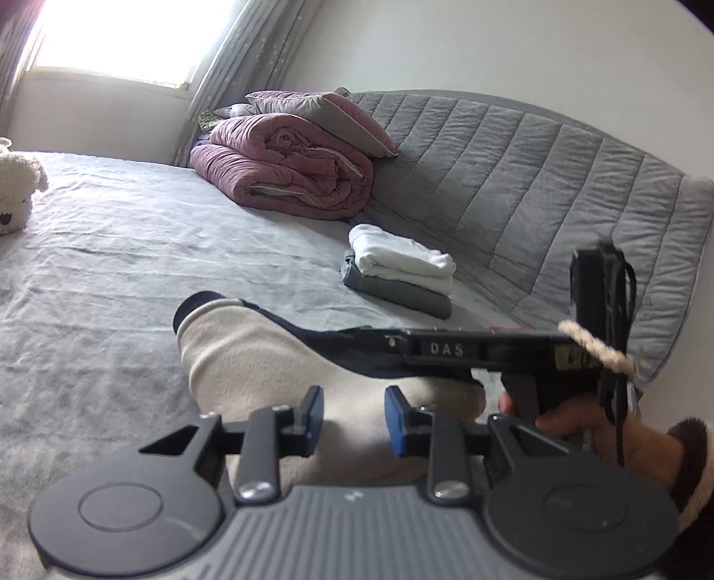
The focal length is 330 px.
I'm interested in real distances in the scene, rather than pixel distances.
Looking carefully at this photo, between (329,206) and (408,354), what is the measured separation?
0.974 m

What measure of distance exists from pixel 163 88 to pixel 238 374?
8.367ft

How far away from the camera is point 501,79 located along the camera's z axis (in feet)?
3.008

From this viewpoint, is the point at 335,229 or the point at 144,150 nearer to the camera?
the point at 335,229

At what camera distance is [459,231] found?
0.921 metres

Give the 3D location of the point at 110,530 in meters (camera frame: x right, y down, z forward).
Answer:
(-0.045, 0.040, 0.039)

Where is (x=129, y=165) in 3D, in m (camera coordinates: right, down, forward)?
(-0.836, -0.559, 0.952)

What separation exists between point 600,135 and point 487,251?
539 millimetres

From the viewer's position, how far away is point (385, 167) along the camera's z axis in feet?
3.775

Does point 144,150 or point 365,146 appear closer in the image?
point 365,146

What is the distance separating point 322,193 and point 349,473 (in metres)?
1.044

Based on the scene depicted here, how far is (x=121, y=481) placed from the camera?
0.053m

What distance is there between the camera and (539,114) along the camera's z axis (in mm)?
811

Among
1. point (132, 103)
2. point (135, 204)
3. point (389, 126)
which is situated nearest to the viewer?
point (135, 204)

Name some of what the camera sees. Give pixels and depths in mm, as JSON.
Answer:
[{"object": "grey quilted headboard", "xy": [535, 169], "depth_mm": 804}, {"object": "grey bed sheet", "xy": [111, 249], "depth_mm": 342}]

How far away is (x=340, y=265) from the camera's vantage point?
0.633 meters

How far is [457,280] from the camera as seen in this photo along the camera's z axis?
0.840m

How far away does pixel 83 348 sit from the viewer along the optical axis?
187 millimetres
